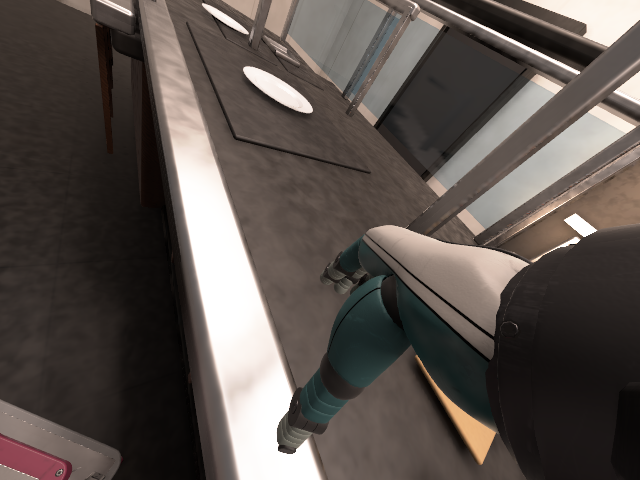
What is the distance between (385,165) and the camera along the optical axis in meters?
1.179

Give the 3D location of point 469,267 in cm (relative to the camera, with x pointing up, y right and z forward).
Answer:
(-0.8, 4.1, 6.2)

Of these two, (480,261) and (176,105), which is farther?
(176,105)

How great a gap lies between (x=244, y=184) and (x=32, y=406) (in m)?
1.040

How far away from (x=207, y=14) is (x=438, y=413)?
1993 millimetres

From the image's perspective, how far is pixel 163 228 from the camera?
1.321m

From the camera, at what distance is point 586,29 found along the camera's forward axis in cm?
164.8

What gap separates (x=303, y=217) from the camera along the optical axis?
0.534 m

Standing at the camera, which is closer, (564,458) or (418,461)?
(564,458)

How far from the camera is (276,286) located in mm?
376

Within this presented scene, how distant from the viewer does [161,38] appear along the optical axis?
2.023 ft

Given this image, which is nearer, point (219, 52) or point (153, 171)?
point (219, 52)

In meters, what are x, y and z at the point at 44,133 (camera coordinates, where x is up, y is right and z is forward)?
(0.633, -1.637, 1.340)

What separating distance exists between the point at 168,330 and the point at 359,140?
134.1cm

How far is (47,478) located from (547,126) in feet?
2.565

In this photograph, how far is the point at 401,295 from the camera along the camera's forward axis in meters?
0.075

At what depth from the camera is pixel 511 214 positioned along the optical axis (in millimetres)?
1011

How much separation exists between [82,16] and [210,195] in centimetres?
382.7

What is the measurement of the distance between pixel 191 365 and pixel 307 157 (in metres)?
0.653

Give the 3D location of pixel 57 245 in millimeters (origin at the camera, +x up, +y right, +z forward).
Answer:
(-25, -1202, 1032)

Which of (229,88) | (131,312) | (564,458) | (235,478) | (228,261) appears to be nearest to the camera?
(564,458)

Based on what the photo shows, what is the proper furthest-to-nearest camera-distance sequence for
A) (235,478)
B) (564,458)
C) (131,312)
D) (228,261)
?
(131,312) > (228,261) > (235,478) > (564,458)

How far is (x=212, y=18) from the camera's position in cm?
127.8
